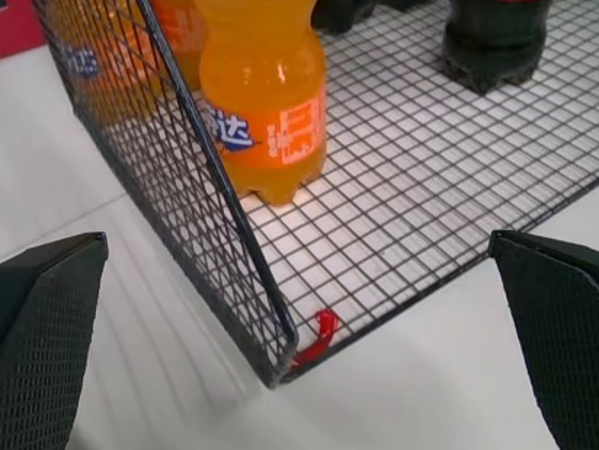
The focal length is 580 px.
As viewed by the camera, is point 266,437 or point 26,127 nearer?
point 266,437

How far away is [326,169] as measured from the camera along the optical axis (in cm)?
31.8

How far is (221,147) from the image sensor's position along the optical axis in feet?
0.893

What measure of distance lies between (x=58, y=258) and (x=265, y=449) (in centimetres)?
16.0

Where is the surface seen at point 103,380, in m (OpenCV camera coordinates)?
(-0.083, 0.066, 0.239)

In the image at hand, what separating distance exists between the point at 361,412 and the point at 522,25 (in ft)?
0.743

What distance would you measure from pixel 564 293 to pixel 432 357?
162 mm

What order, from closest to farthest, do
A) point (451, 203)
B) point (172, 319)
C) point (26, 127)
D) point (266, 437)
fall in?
point (266, 437), point (172, 319), point (451, 203), point (26, 127)

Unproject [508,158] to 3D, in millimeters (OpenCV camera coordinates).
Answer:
(112, -36, 317)

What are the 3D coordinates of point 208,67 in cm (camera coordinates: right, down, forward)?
(-4.0, -7.0, 24.8)

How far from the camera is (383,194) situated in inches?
11.93

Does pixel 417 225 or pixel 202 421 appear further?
pixel 417 225

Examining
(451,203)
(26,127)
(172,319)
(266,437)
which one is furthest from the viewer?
(26,127)

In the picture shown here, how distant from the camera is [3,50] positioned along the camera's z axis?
427 millimetres

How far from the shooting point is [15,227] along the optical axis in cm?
30.1

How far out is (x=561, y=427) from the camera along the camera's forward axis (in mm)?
87

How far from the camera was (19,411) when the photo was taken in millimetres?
66

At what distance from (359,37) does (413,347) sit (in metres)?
0.243

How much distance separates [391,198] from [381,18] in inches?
7.23

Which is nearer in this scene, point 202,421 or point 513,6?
point 202,421

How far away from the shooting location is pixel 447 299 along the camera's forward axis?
0.260m

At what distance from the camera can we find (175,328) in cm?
25.5

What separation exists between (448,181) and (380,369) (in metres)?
0.115
